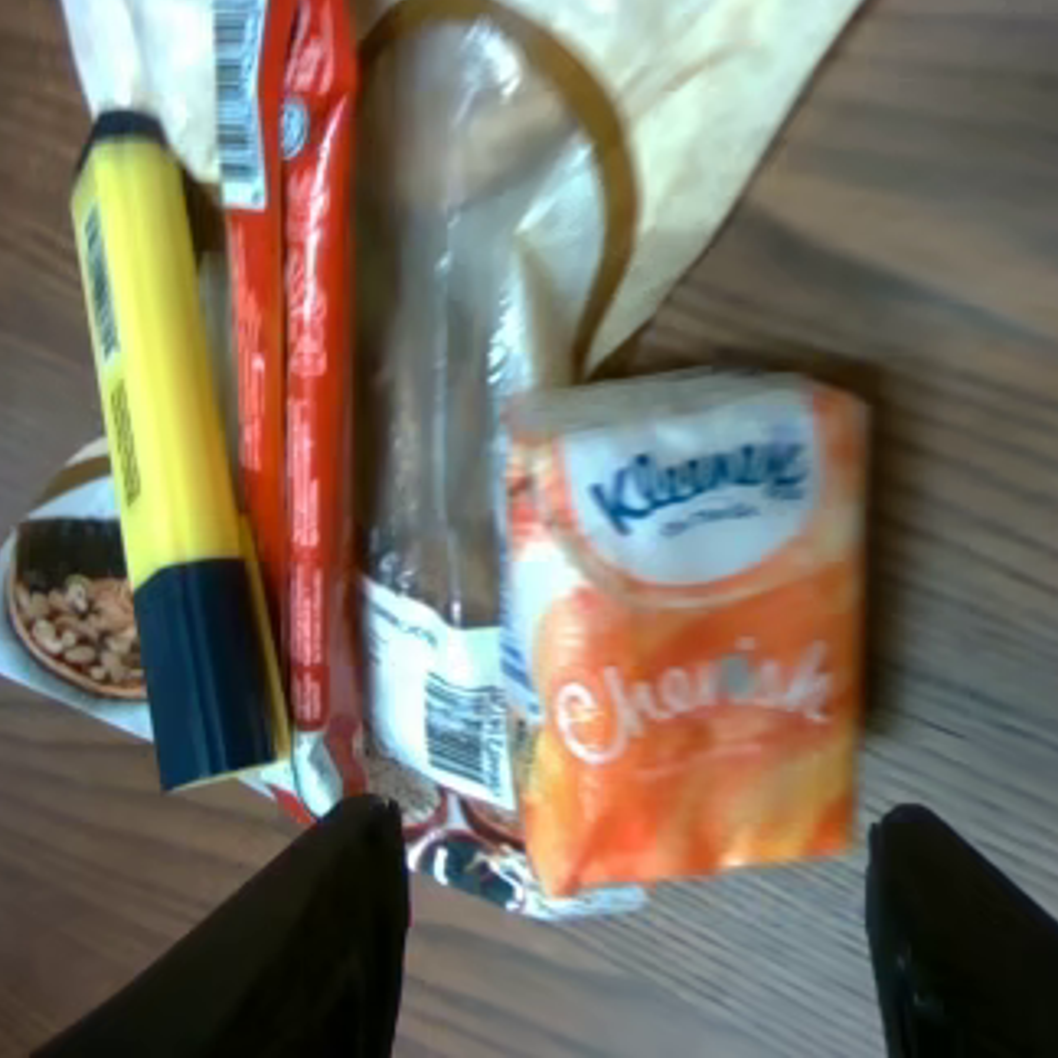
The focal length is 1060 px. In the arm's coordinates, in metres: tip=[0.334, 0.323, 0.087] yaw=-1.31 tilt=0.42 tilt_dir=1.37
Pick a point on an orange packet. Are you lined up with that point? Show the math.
Orange packet: at (680, 475)
Going straight down, the gripper lands at: (815, 611)
Gap right in the picture ≈ -0.017 m
Gap up in the picture ≈ 0.021 m
Picture right, in the arm's axes = (cos(yaw), sin(yaw)) = (cos(-1.31), sin(-1.31)) = (0.258, -0.966)
Picture up, in the arm's axes = (-sin(yaw), cos(yaw)) = (0.966, 0.258)
Move = gap right × picture right + gap up × picture up = -0.017 × (0.258, -0.966) + 0.021 × (0.966, 0.258) = (0.016, 0.022) m
Target = tip + move = (0.334, 0.323) + (0.016, 0.022) = (0.350, 0.345) m
Distance to move = √(0.016² + 0.022²) = 0.027 m
Lined up (within 0.02 m)? 0.027 ≥ 0.02, so no
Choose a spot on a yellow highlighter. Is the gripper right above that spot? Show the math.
Yellow highlighter: at (217, 703)
Going straight down, the gripper lands at: (815, 611)
Gap right in the picture ≈ -0.084 m
Gap up in the picture ≈ -0.018 m
Picture right, in the arm's axes = (cos(yaw), sin(yaw)) = (cos(-1.31), sin(-1.31)) = (0.258, -0.966)
Picture up, in the arm's axes = (-sin(yaw), cos(yaw)) = (0.966, 0.258)
Move = gap right × picture right + gap up × picture up = -0.084 × (0.258, -0.966) + (-0.018) × (0.966, 0.258) = (-0.039, 0.077) m
Target = tip + move = (0.334, 0.323) + (-0.039, 0.077) = (0.295, 0.400) m
Distance to move = √((-0.039)² + 0.077²) = 0.086 m
Lined up (within 0.02 m)? 0.086 ≥ 0.02, so no
